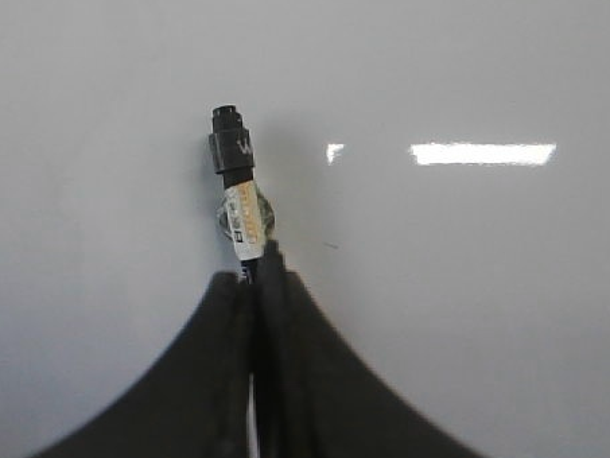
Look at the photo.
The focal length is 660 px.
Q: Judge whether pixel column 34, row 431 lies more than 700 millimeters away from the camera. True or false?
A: False
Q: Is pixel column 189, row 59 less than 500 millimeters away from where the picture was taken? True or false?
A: True
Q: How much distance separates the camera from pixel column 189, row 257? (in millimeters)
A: It's roughly 361 millimeters from the lens.
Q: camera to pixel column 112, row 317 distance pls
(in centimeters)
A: About 36.0 centimeters.
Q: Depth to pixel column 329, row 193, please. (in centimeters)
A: The depth is 36.4 centimeters.
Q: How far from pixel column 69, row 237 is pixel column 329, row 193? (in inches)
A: approx 5.7 inches
